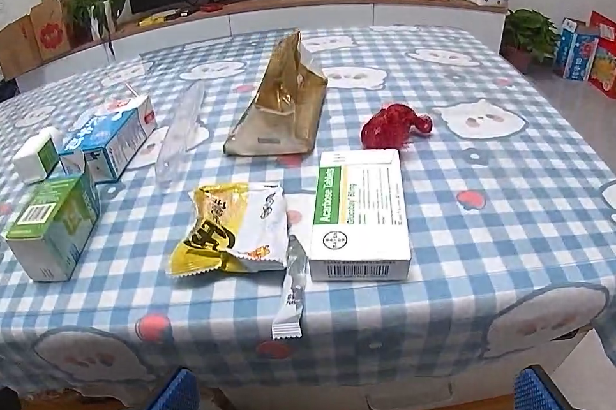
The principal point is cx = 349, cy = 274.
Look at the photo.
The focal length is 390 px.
quick one: x, y, z of the yellow snack wrapper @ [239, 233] from the camera in inches? axes x right, y down, z forward.
=> (-3.3, -0.8, 10.4)
